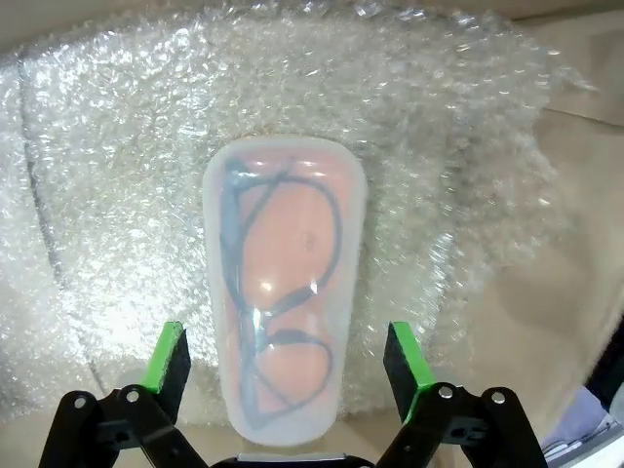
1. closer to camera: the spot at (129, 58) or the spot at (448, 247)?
The spot at (129, 58)
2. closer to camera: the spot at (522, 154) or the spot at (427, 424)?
The spot at (427, 424)
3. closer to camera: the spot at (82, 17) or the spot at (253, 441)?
The spot at (82, 17)
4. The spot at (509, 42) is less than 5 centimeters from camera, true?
No
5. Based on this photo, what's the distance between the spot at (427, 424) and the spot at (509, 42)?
About 13.3 centimeters
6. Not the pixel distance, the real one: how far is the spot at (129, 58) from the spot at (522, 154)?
About 16.1 centimeters
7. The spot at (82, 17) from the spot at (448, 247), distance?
About 19.9 centimeters
